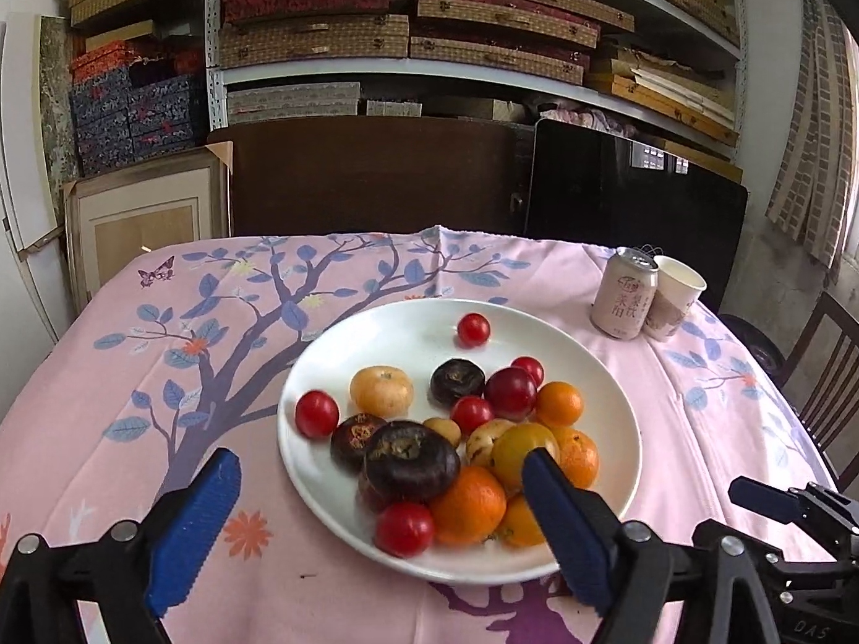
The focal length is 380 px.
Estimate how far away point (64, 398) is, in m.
0.27
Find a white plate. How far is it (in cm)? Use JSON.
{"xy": [411, 336], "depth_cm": 33.4}
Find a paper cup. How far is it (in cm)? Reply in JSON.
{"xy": [679, 285], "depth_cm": 31.2}
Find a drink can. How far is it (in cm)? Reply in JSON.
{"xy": [624, 297], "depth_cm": 33.8}
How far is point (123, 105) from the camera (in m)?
0.85
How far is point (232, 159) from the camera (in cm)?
92.3
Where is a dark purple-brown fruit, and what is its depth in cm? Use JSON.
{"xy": [411, 464], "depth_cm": 17.1}
